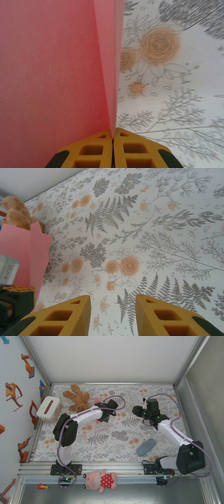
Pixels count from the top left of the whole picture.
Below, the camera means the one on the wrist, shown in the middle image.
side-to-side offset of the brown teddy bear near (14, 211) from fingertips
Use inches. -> Left 11.0 inches
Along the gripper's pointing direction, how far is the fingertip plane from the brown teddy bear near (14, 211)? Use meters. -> 0.328 meters
